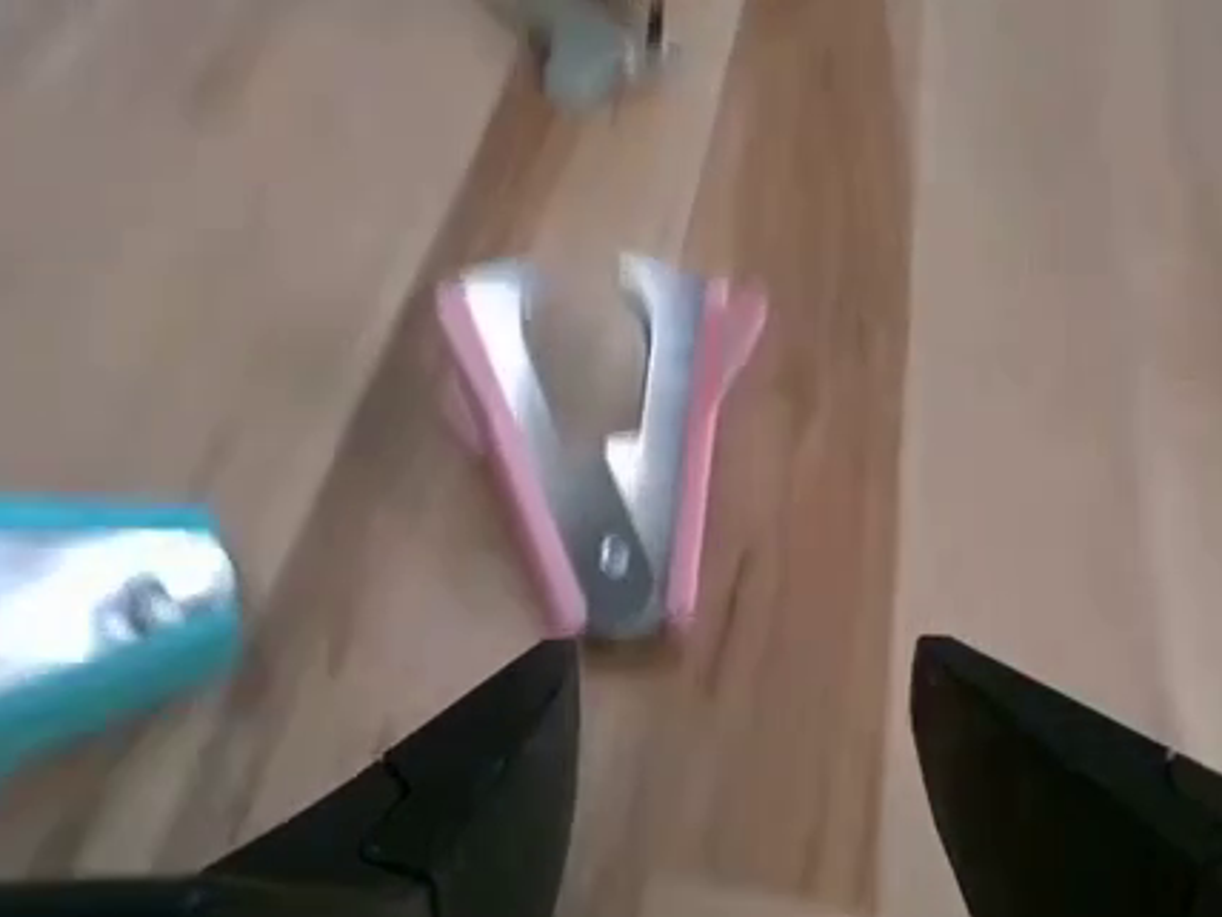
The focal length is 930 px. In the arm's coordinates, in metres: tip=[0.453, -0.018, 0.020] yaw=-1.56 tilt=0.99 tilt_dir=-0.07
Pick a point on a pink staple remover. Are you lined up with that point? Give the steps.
Pink staple remover: pixel (606, 504)
Going straight down, the gripper lands at: (731, 740)
Error right in the image ≈ -0.020 m
Error up in the image ≈ 0.027 m
Image right, in the arm's axes = (cos(yaw), sin(yaw)) = (cos(-1.56), sin(-1.56)) = (0.011, -1.000)
Image up, in the arm's axes = (-sin(yaw), cos(yaw)) = (1.000, 0.011)
Move = error right × image right + error up × image up = -0.020 × (0.011, -1.000) + 0.027 × (1.000, 0.011) = (0.027, 0.020) m
Goal = tip + move = (0.453, -0.018) + (0.027, 0.020) = (0.480, 0.002) m
Length of the move = √(0.027² + 0.020²) = 0.034 m
Lined up (within 0.02 m)? 0.034 ≥ 0.02, so no
